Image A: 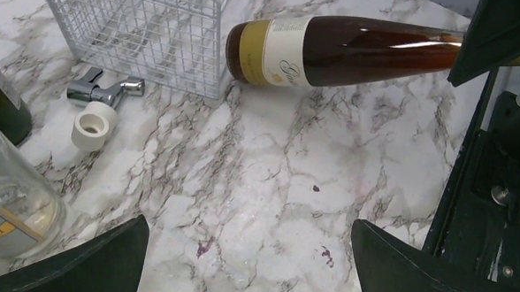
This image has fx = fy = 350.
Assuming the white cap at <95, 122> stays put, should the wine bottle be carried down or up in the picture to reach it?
Down
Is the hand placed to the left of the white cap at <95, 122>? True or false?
False
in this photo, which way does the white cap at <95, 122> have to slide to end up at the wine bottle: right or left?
Right
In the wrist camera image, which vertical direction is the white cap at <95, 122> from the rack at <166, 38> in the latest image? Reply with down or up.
Down
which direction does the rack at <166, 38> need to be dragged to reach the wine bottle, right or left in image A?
Right
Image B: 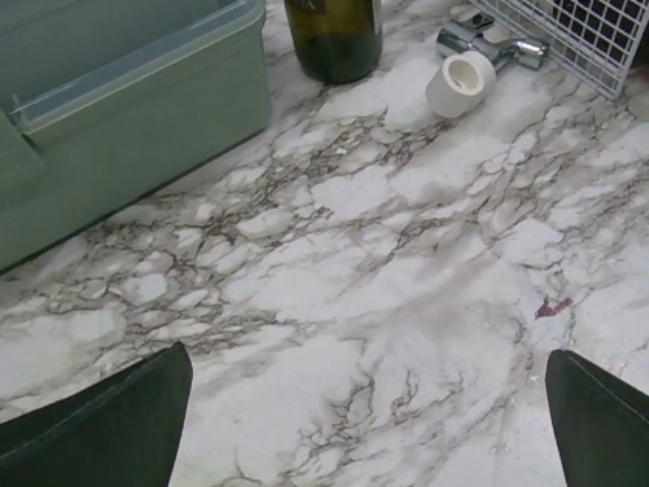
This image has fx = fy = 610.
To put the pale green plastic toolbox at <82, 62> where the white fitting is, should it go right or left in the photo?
Right
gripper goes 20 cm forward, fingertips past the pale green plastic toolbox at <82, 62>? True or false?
False
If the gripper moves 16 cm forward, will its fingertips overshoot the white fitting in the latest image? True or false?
False
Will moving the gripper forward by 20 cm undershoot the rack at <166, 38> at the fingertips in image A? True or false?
True
